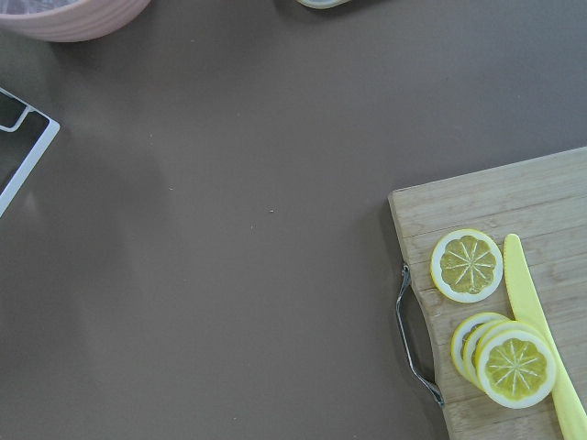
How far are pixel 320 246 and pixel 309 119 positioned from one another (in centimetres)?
11.4

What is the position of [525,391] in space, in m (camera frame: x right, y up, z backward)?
(0.173, -0.127, -0.317)

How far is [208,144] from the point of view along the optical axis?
379mm

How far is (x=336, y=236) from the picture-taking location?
1.202ft

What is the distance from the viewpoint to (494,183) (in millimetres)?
353

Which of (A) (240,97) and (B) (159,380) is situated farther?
(A) (240,97)

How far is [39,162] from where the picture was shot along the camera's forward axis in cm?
37.9

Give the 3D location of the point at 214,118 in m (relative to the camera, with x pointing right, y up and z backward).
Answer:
(-0.071, 0.092, -0.381)

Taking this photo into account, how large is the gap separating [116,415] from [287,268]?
0.19m

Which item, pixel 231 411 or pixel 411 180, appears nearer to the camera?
pixel 231 411

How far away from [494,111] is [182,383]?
0.36m

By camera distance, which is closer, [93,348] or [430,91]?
[93,348]

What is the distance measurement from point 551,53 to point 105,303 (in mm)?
453

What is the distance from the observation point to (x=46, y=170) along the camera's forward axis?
37.8 cm

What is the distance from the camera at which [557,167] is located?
35.4 centimetres

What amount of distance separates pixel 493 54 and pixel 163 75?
11.81 inches

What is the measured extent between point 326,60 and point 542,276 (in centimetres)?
26.0

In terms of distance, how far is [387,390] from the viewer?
1.147ft

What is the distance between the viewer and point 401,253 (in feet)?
1.19

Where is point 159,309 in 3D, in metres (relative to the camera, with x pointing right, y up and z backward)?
(-0.114, -0.074, -0.361)

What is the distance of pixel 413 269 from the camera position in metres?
0.34
